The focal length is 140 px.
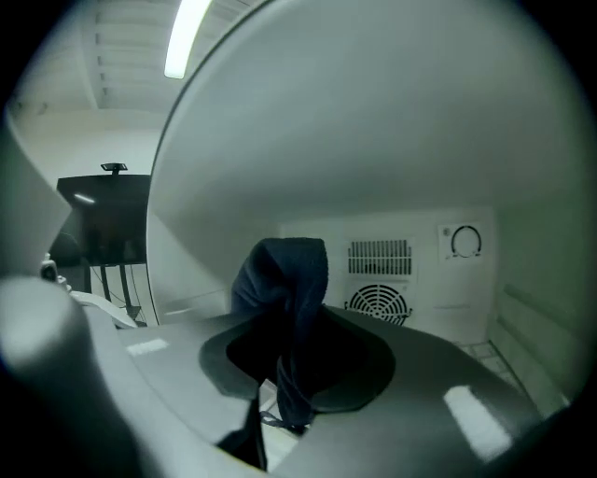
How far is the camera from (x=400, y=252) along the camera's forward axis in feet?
0.541

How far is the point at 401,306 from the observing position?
6.15 inches

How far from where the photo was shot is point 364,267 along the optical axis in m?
0.190

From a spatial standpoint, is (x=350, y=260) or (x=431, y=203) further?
(x=350, y=260)

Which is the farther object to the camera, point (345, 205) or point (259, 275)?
point (345, 205)

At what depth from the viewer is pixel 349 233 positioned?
20.1 cm

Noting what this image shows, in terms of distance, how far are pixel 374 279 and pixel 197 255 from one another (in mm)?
231

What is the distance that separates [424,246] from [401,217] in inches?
1.92

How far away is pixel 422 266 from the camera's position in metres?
0.149

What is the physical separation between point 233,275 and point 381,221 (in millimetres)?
218

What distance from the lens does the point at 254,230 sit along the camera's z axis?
0.718 feet

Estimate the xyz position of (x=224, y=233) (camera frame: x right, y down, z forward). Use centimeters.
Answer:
(-10.7, -0.3, 17.6)

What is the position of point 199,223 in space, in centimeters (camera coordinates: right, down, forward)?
(-12.5, -1.5, 14.6)

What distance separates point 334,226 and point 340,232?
13 millimetres

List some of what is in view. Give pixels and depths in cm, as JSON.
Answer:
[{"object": "vented panel", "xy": [381, 301], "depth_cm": 16.8}, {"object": "dark cloth", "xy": [284, 279], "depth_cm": 9.3}]

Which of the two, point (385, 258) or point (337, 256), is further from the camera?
point (337, 256)

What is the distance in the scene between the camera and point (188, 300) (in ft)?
0.423

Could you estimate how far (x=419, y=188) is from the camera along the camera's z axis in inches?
4.83
